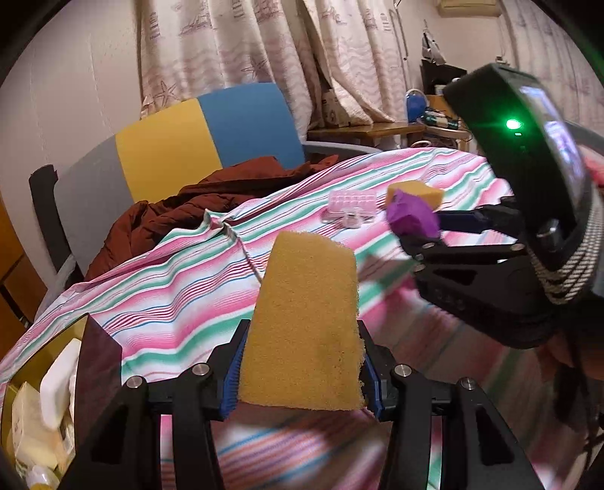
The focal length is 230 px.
the yellow sponge_width: 4.3 cm
the yellow sponge distance to camera: 9.0 cm
